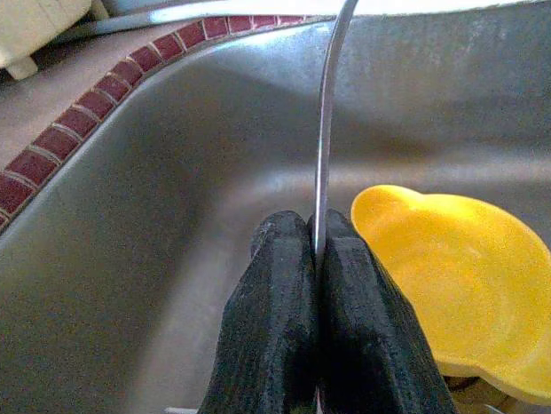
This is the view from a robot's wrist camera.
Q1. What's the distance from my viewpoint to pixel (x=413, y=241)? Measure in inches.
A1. It's about 8.8 inches away.

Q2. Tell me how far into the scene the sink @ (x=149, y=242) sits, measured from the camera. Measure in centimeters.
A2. 24.4 centimeters, roughly.

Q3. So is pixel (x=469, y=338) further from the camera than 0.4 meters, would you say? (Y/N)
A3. N

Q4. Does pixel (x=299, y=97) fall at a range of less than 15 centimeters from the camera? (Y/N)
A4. N

